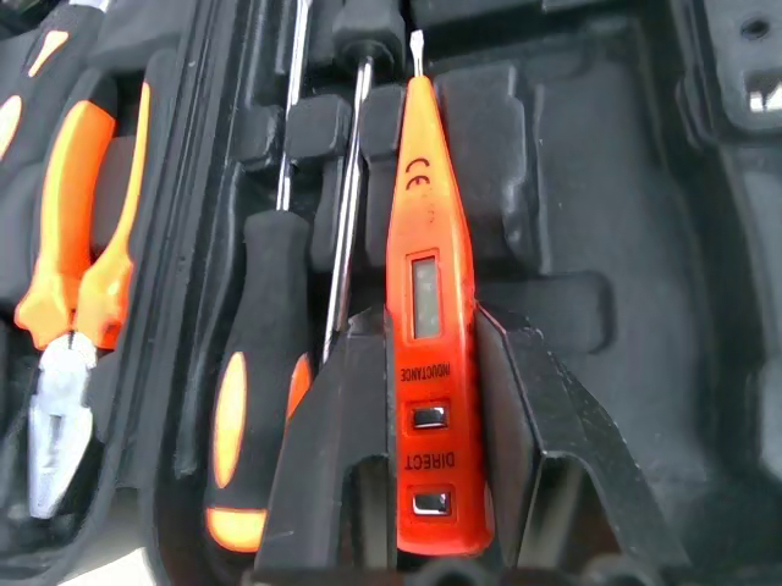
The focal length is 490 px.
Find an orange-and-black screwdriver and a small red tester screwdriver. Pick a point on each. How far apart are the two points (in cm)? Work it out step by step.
Orange-and-black screwdriver: at (254, 414), depth: about 11.0 cm
Small red tester screwdriver: at (425, 305), depth: about 9.4 cm
Gap across the image: about 4.5 cm
Depth gap = 11.0 - 9.4 = 1.6 cm
Total distance = sqrt(gap across the image^2 + depth gap^2) = sqrt(4.5^2 + 1.6^2) = 4.8 cm
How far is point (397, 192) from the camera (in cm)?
10.7
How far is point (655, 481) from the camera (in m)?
0.096
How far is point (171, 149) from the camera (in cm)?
13.7
